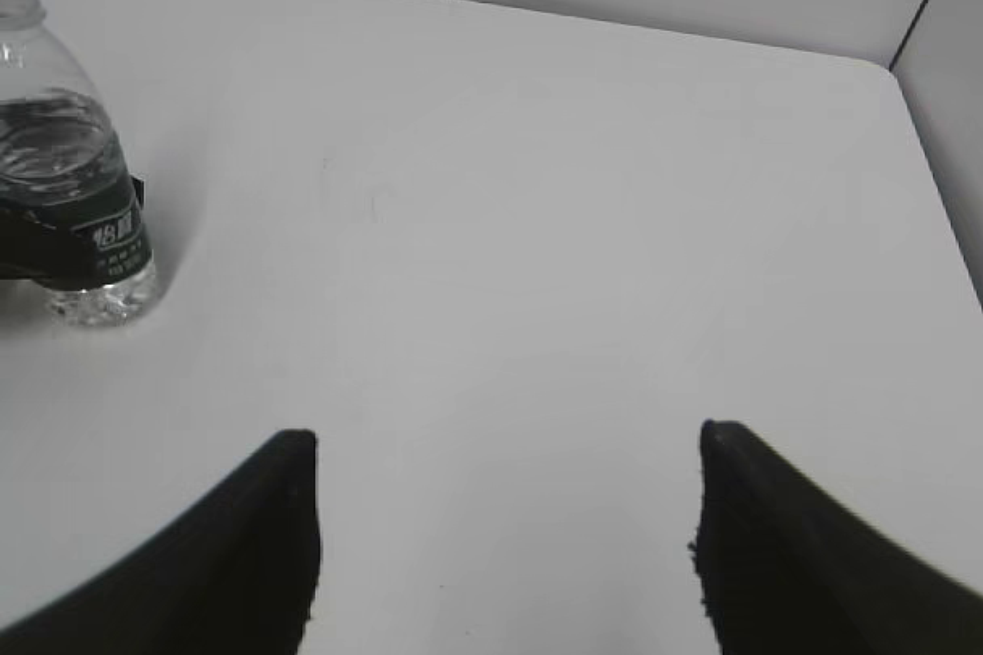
> Turning the picture 90 degrees anticlockwise into portrait, which half would hold the bottle @ 62,165, the bottom or top? Answer in JSON.
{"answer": "bottom"}
> If a rail moved the gripper sideways until it reached the white cap @ 23,12, would it carry the gripper left or right in the camera image? Answer in JSON.
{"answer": "left"}
